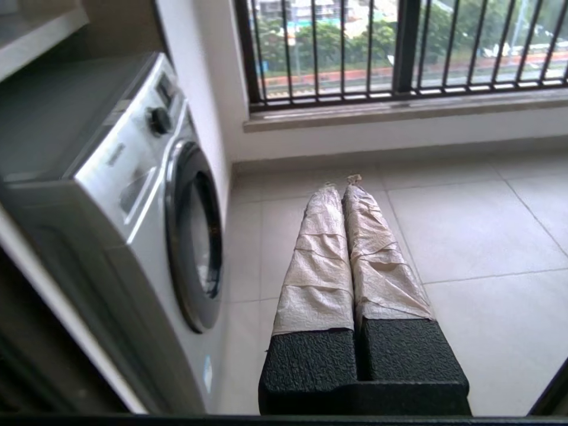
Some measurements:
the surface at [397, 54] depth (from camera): 191 centimetres
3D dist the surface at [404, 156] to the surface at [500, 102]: 57 centimetres
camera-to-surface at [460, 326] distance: 130 centimetres
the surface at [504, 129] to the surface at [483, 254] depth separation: 49 centimetres
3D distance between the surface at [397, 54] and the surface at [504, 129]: 74 centimetres
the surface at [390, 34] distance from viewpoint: 185 centimetres
